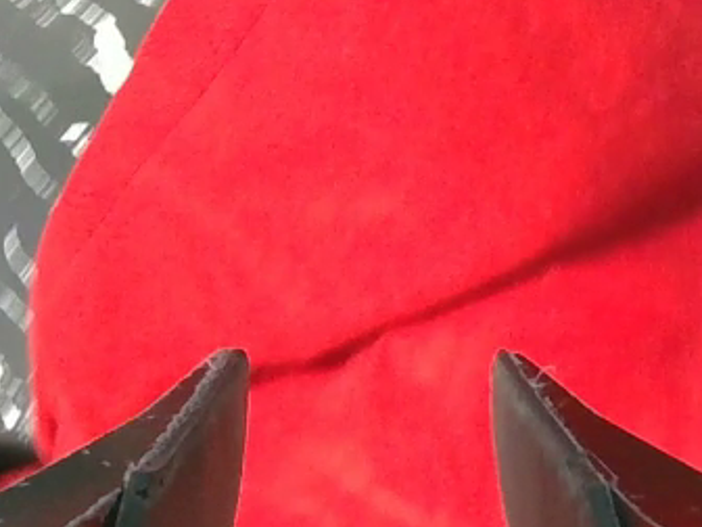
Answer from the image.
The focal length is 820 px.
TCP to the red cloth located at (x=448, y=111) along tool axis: 0.116 metres
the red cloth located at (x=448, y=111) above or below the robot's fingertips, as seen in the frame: above
